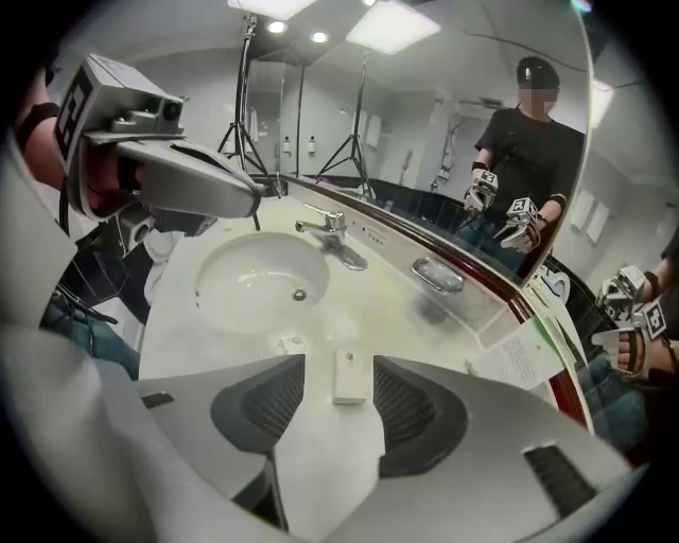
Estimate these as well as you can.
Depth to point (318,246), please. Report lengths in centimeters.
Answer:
I'd say 49.3 cm.
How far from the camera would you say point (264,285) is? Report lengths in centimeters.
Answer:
About 50.4 cm.
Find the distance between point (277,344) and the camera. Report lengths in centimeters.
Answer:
Depth: 23.3 cm.
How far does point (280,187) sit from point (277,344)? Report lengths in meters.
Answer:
roughly 1.090 m
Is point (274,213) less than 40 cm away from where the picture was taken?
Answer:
No
